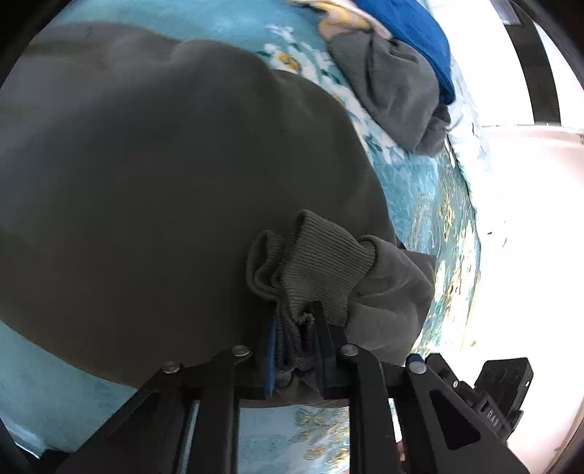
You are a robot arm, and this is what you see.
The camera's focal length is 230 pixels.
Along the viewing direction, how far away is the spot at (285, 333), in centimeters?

I'd estimate 11.0 cm.

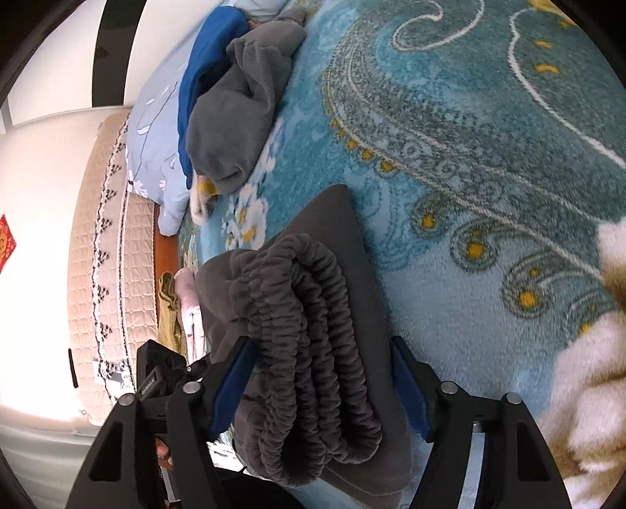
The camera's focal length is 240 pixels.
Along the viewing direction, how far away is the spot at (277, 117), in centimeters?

I'd estimate 20.0 cm.

